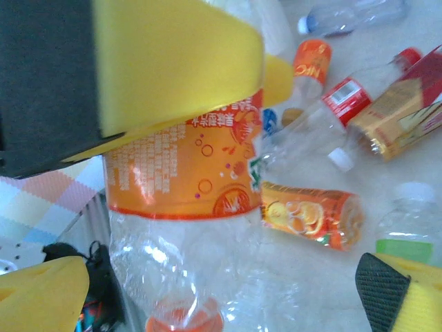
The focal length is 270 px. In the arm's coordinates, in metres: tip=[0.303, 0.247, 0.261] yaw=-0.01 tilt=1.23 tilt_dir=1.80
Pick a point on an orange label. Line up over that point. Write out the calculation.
Orange label: pixel (187, 167)
Where the gripper would land: (221, 269)
Error right in the picture ≈ 0.010 m (measured in the arm's xy plane; from this camera angle, the point appears left of the landing spot)
Error up in the picture ≈ 0.018 m
Picture right, in the arm's axes = (cos(yaw), sin(yaw)) = (cos(-0.01), sin(-0.01)) = (1.000, -0.010)
Picture up, in the arm's axes = (-sin(yaw), cos(yaw)) = (0.010, 1.000)
Move = error right × picture right + error up × picture up = 0.010 × (1.000, -0.010) + 0.018 × (0.010, 1.000) = (0.010, 0.018) m
New position = tip + move = (0.303, 0.247) + (0.010, 0.018) = (0.313, 0.265) m
Length of the move = √(0.010² + 0.018²) = 0.021 m
Lined up already (within 0.02 m)? 0.021 ≥ 0.02, so no
